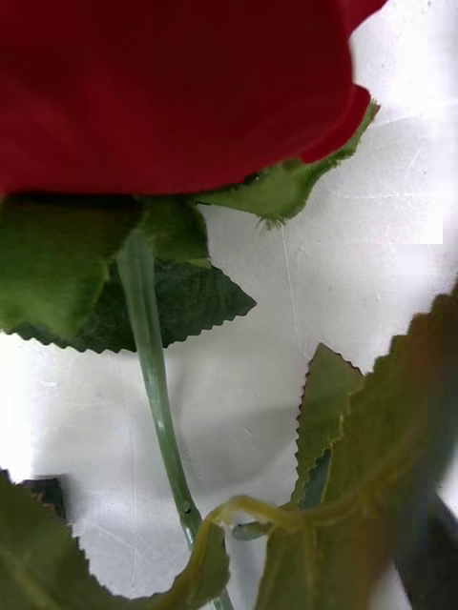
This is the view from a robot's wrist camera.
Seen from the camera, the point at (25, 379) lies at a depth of ten centimetres.
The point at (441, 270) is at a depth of nine centimetres.
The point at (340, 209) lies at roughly nine centimetres from the camera.
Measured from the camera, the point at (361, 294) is nine centimetres away.
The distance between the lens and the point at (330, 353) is ten centimetres.
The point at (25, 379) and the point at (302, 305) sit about seven centimetres from each other.
